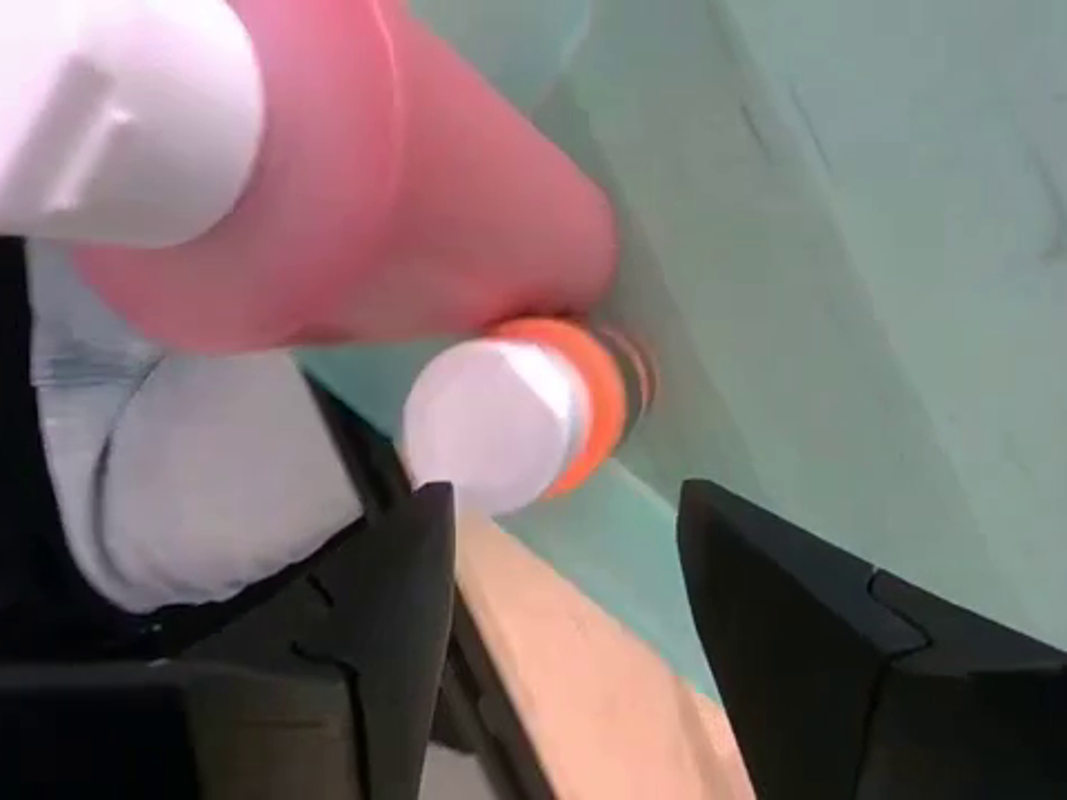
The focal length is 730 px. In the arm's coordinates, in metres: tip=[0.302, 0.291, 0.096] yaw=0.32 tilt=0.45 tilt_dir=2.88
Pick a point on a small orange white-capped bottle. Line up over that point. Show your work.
Small orange white-capped bottle: at (541, 412)
Where the gripper would land: (686, 424)
Offset right in the image ≈ -0.006 m
Offset up in the image ≈ 0.016 m
Image right, in the arm's axes = (cos(yaw), sin(yaw)) = (cos(0.32), sin(0.32)) = (0.949, 0.315)
Image up, in the arm's axes = (-sin(yaw), cos(yaw)) = (-0.315, 0.949)
Move = offset right * image right + offset up * image up = -0.006 * (0.949, 0.315) + 0.016 * (-0.315, 0.949) = (-0.011, 0.013) m
Target = tip + move = (0.302, 0.291) + (-0.011, 0.013) = (0.291, 0.304) m
Distance to move = sqrt((-0.011)^2 + 0.013^2) = 0.017 m
Lined up already (within 0.02 m)? 0.017 < 0.02, so yes
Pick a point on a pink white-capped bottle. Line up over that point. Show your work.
Pink white-capped bottle: at (365, 203)
Where the gripper would land: (686, 424)
Offset right in the image ≈ -0.013 m
Offset up in the image ≈ 0.042 m
Image right, in the arm's axes = (cos(yaw), sin(yaw)) = (cos(0.32), sin(0.32)) = (0.949, 0.315)
Image up, in the arm's axes = (-sin(yaw), cos(yaw)) = (-0.315, 0.949)
Move = offset right * image right + offset up * image up = -0.013 * (0.949, 0.315) + 0.042 * (-0.315, 0.949) = (-0.026, 0.036) m
Target = tip + move = (0.302, 0.291) + (-0.026, 0.036) = (0.276, 0.327) m
Distance to move = sqrt((-0.026)^2 + 0.036^2) = 0.044 m
Lined up already (within 0.02 m)? 0.044 >= 0.02, so no
